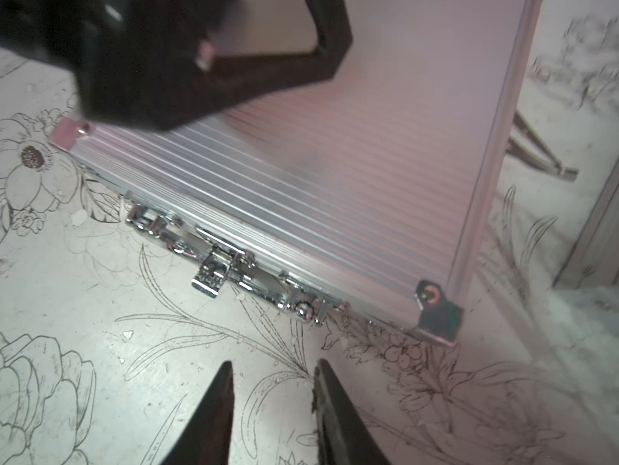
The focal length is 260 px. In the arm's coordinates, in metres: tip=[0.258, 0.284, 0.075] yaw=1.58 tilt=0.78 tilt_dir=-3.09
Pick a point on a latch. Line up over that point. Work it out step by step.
Latch: at (227, 262)
Where the gripper would land: (280, 354)
Error right in the picture ≈ -0.026 m
Error up in the picture ≈ 0.043 m
Picture right, in the arm's axes = (cos(yaw), sin(yaw)) = (cos(1.58), sin(1.58)) = (-0.009, 1.000)
Picture up, in the arm's axes = (-sin(yaw), cos(yaw)) = (-1.000, -0.009)
Move = error right × picture right + error up × picture up = -0.026 × (-0.009, 1.000) + 0.043 × (-1.000, -0.009) = (-0.043, -0.026) m
Goal = tip + move = (0.258, 0.284) + (-0.043, -0.026) = (0.215, 0.258) m
Distance to move = √((-0.043)² + (-0.026)²) = 0.050 m
Lined up to begin with (within 0.02 m)? 0.050 ≥ 0.02, so no
